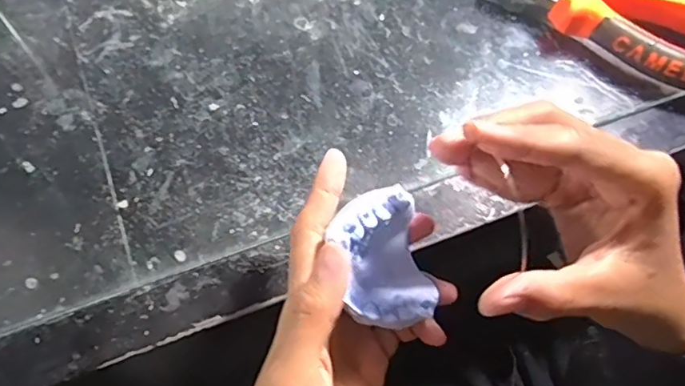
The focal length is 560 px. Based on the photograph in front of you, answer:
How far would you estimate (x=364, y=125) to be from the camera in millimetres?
329

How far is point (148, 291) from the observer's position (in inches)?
11.22

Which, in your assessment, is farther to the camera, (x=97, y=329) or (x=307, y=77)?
(x=307, y=77)

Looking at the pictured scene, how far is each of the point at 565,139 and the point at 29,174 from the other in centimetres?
27.5

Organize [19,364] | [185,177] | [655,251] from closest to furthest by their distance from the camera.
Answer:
[655,251] → [19,364] → [185,177]

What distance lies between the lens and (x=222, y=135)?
322 millimetres

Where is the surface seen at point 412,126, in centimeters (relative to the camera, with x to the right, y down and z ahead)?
(4.1, -3.9, 32.9)

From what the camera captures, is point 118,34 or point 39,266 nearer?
point 39,266

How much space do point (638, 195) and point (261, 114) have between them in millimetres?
202

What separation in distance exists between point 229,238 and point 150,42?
14.1 cm

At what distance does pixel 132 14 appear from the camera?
1.169 feet

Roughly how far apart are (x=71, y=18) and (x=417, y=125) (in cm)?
22.8

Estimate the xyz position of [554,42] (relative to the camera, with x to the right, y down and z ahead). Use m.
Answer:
(0.133, -0.095, 0.356)

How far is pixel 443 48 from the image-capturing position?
0.352 m

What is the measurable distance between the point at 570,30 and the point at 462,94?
7.8 centimetres

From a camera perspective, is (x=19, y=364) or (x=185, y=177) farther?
(x=185, y=177)

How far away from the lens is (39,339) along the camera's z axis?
0.893 feet

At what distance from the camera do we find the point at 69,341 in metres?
0.272

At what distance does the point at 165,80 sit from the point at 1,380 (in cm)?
18.3

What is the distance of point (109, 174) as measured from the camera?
0.309 meters

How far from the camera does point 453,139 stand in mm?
213

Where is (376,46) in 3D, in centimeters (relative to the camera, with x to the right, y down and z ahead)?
(2.1, -9.2, 35.3)

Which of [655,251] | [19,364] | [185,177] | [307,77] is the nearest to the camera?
[655,251]
